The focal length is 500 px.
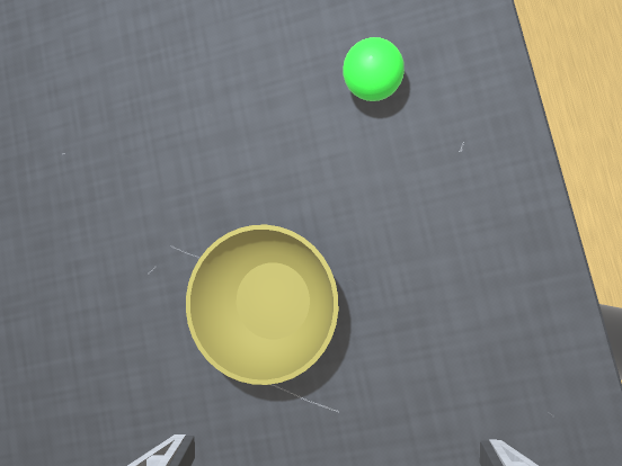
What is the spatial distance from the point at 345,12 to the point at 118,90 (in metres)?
0.180

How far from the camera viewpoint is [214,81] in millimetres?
371

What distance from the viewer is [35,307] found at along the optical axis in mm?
388

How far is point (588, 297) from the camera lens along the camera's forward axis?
31.0 centimetres

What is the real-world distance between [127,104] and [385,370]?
0.891ft

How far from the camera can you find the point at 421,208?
13.17 inches

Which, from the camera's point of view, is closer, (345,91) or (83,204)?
(345,91)

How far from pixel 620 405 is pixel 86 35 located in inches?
17.94

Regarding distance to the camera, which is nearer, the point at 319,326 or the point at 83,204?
the point at 319,326

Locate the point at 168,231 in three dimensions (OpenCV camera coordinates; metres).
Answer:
(-0.104, -0.001, 0.370)

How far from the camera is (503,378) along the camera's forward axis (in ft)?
1.040

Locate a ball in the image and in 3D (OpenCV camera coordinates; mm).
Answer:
[373,69], at (39, -101, 308)

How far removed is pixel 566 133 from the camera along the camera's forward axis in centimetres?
111.3

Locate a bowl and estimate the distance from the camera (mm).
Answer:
(261, 304), 348 mm

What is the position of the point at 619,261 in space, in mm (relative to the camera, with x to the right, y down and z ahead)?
(664, 62, 1074)

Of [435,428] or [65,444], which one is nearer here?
[435,428]

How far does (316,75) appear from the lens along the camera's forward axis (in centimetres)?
35.6

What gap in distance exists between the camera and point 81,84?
0.394 metres

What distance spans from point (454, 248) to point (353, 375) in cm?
10.8
